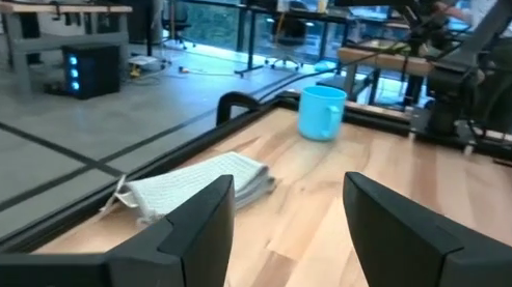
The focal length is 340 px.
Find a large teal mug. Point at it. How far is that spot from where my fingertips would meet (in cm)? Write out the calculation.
Where the fingertips would meet: pixel (288, 188), depth ≈ 11.0 cm
Large teal mug: pixel (321, 99), depth ≈ 61.0 cm
Ahead = object depth - fingertip depth = 61.0 - 11.0 = 50.0 cm
Right of the fingertips ≈ 10.7 cm
Down from the fingertips ≈ -7.3 cm
Total distance = √(ahead² + right² + down²) = √(50.0² + 10.7² + (-7.3)²) = 51.7 cm
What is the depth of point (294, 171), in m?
0.528
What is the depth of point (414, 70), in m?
1.825
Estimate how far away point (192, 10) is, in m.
5.491
